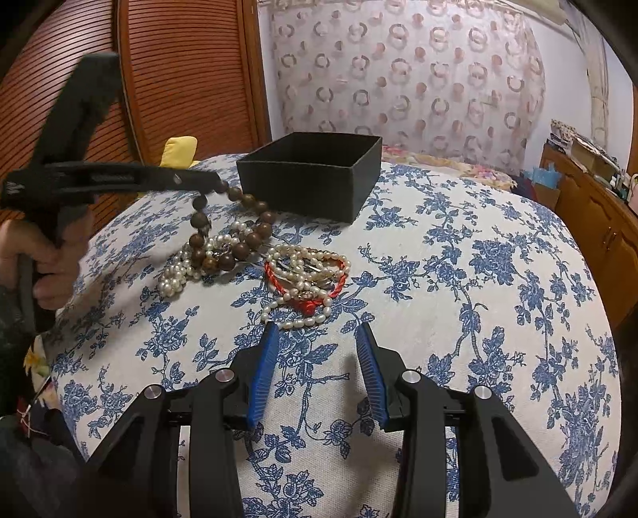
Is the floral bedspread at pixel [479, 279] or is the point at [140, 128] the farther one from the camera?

The point at [140, 128]

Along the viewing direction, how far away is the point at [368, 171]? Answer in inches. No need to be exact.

9 in

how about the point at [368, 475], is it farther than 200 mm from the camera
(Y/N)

N

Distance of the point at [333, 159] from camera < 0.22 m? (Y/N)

N

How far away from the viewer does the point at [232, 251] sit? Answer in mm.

181 mm

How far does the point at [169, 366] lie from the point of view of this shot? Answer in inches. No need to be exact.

5 in

